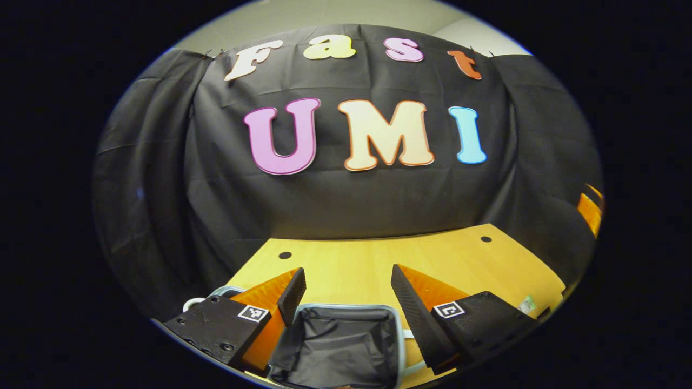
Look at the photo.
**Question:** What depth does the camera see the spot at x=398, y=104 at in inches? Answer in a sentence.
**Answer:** The distance between the lens and the spot at x=398, y=104 is 22.2 in.

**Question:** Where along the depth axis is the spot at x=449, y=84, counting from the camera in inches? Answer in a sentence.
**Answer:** From the viewpoint of this photo, the spot at x=449, y=84 is 20.5 in away.

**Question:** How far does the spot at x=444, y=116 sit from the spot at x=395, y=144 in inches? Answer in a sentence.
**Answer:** The spot at x=444, y=116 lies at a distance from the spot at x=395, y=144 of about 10.9 in.

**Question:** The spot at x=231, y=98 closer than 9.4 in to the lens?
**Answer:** No.

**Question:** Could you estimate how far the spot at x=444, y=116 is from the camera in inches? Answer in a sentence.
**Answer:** The z-distance from the camera to the spot at x=444, y=116 is 22.0 in.

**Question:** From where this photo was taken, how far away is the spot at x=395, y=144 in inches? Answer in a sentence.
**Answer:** The estimated depth of the spot at x=395, y=144 from the camera is 23.7 in.

